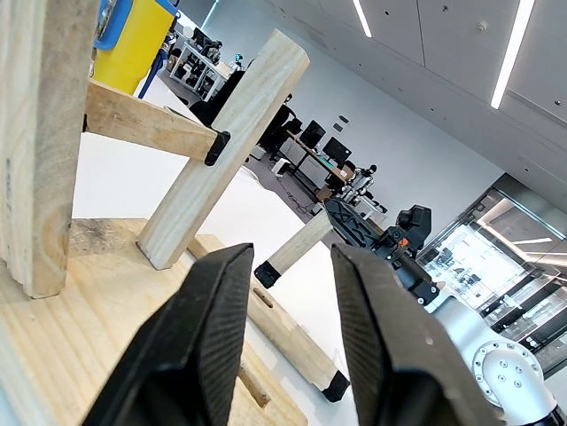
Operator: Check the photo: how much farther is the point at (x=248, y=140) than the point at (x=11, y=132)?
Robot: 10.2 centimeters
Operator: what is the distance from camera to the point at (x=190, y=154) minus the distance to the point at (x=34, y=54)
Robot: 10.1 centimeters
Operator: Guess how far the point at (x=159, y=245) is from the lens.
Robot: 22.9 centimeters
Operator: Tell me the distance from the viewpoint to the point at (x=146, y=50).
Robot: 47.2 centimeters
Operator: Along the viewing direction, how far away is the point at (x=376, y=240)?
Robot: 29.5 centimeters
